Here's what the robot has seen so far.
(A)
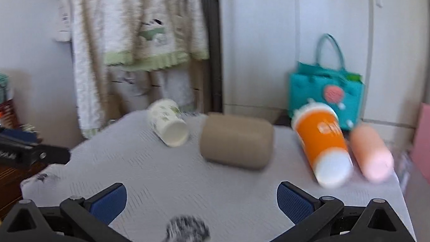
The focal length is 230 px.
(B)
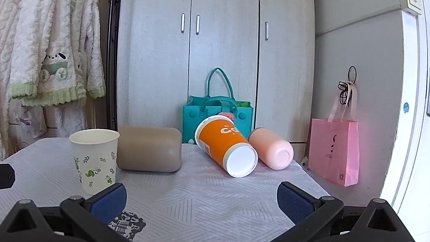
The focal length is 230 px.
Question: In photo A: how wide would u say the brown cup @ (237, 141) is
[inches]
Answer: 3.0 inches

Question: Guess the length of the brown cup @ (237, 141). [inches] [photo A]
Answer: 4.3 inches

